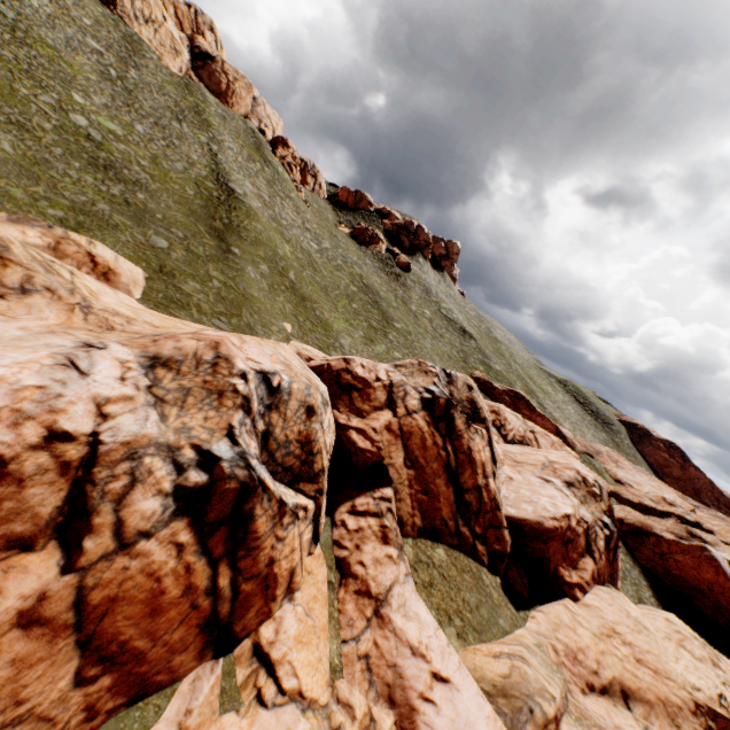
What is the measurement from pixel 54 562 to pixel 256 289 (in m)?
23.9

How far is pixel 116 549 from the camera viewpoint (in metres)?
8.50

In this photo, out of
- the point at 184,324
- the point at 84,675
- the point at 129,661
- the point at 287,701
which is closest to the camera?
the point at 84,675

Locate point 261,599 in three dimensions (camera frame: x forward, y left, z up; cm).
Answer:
(1217, 344, -776)

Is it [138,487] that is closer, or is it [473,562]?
[138,487]

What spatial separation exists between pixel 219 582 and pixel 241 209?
111 ft

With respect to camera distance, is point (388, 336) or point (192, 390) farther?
point (388, 336)

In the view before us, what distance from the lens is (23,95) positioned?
25.3m

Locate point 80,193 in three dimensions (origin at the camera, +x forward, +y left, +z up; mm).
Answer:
(23615, 18351, 11096)

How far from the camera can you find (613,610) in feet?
78.1

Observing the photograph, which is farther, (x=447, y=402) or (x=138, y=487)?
(x=447, y=402)

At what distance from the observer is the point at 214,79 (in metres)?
53.4

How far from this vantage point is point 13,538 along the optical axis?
7618 millimetres

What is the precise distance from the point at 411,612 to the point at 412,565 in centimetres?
323

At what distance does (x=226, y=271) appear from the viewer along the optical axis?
27.9 meters

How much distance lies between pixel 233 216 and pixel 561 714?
39.7 metres

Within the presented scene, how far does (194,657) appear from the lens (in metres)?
10.7

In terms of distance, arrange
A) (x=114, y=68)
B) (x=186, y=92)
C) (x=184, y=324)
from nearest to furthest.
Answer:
(x=184, y=324), (x=114, y=68), (x=186, y=92)

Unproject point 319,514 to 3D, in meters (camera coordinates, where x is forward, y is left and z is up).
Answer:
(15.35, 1.90, -6.24)

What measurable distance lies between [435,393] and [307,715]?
659 inches

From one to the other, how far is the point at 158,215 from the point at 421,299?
41280 mm

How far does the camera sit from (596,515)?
92.8 ft

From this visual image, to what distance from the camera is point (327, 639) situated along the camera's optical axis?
1386 cm
